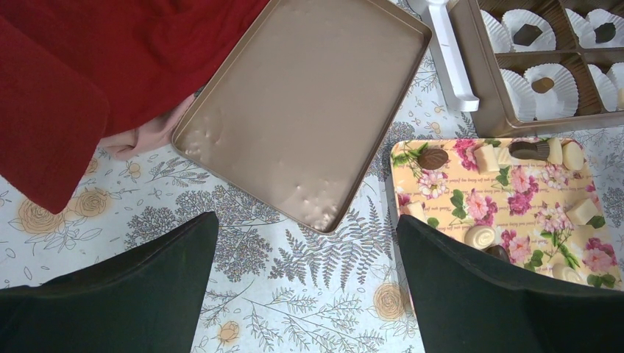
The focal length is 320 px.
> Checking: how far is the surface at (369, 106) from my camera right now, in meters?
0.399
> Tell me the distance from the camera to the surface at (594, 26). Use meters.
0.498
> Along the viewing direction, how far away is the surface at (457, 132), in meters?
0.418
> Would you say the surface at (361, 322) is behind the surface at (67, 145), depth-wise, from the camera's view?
Yep
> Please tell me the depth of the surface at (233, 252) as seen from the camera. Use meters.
0.327
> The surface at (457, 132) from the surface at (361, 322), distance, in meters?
0.270
